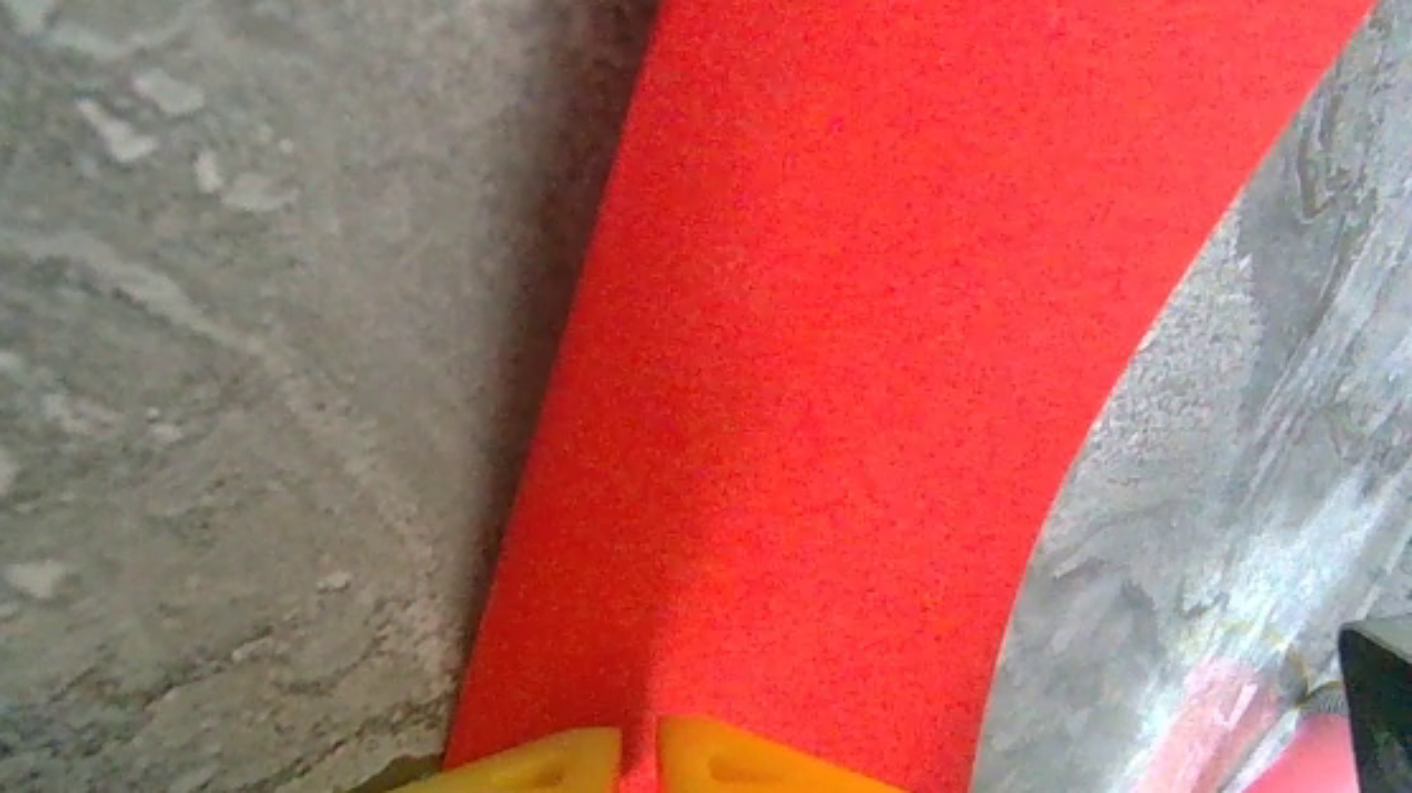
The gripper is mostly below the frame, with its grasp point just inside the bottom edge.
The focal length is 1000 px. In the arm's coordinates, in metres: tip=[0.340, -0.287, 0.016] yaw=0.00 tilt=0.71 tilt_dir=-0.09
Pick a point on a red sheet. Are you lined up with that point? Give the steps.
Red sheet: at (986, 39)
Where the gripper would land if lowered straight down: (615, 763)
Error right in the picture ≈ 0.040 m
Error up in the picture ≈ 0.061 m
Picture right, in the arm's axes = (cos(yaw), sin(yaw)) = (cos(0.00), sin(0.00)) = (1.000, 0.000)
Picture up, in the arm's axes = (-sin(yaw), cos(yaw)) = (0.000, 1.000)
Move = error right × picture right + error up × picture up = 0.040 × (1.000, 0.000) + 0.061 × (0.000, 1.000) = (0.040, 0.061) m
Target = tip + move = (0.340, -0.287) + (0.040, 0.061) = (0.380, -0.226) m
Length of the move = √(0.040² + 0.061²) = 0.073 m
Lined up (within 0.02 m)? 0.073 ≥ 0.02, so no
